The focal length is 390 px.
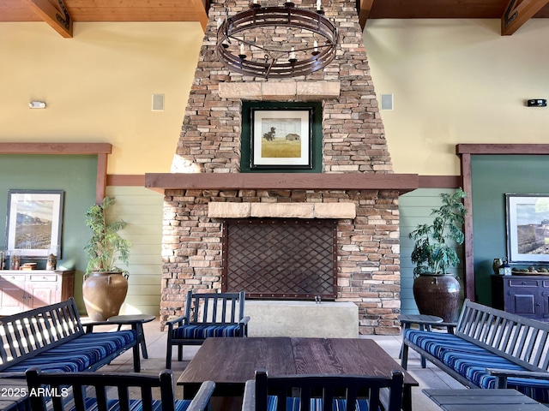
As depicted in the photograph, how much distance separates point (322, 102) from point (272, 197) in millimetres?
1706

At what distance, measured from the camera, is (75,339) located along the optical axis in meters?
3.46

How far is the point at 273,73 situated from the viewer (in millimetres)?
4043

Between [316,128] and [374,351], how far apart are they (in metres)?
3.96

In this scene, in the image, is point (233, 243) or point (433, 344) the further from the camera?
point (233, 243)

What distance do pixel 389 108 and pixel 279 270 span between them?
3.54 m

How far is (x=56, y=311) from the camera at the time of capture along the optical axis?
134 inches

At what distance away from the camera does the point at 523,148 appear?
6668 millimetres

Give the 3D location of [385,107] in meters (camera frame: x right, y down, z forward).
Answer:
(1.93, -1.71, 6.88)

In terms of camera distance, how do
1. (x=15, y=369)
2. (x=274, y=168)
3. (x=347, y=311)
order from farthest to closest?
(x=274, y=168)
(x=347, y=311)
(x=15, y=369)

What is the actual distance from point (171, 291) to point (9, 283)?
2866mm

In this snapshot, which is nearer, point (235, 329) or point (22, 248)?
point (235, 329)

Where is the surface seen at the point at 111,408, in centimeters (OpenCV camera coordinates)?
(-82, 103, 199)

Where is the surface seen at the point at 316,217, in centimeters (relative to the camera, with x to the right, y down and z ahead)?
(58, 16, 540)

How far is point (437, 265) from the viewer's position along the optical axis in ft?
18.9

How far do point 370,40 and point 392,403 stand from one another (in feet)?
22.2

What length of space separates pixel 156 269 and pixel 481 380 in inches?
211

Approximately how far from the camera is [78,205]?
6.86 meters

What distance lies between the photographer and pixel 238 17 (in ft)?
9.75

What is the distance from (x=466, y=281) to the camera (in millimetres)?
6492

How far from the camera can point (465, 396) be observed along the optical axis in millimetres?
1871

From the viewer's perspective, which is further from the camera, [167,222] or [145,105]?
[145,105]

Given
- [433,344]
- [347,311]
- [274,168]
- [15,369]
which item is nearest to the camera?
[15,369]
